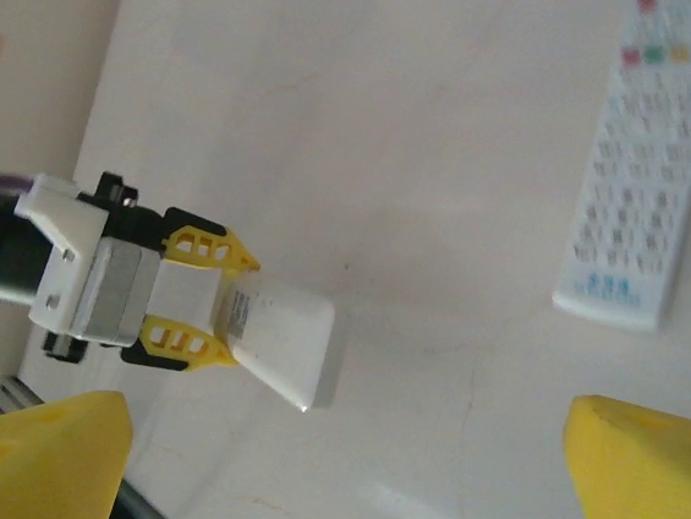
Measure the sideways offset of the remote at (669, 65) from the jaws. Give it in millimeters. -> Right 160mm
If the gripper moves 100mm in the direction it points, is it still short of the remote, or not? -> Yes
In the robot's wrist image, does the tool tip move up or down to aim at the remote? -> Up
